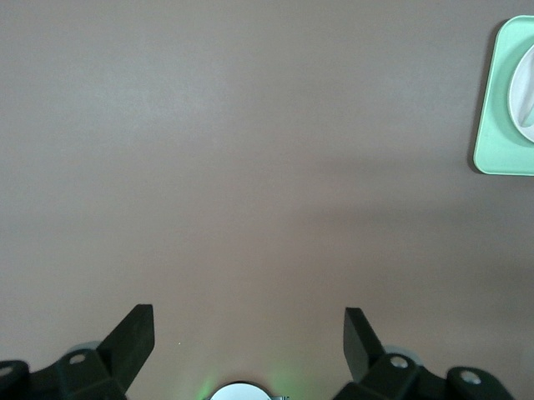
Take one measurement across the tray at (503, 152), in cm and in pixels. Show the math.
Actual size: about 25.8 cm
Opposite edges: (503, 24), (503, 174)
Apparent size = 174 - 24 = 150 px
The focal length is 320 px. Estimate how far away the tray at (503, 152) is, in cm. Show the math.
Distance = focal length * actual size / apparent size = 320 * 25.8 / 150 = 55.0 cm
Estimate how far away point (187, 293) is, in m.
0.649
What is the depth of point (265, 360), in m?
0.684
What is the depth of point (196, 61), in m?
0.553
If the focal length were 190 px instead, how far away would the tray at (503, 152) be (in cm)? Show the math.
Distance = focal length * actual size / apparent size = 190 * 25.8 / 150 = 32.7 cm
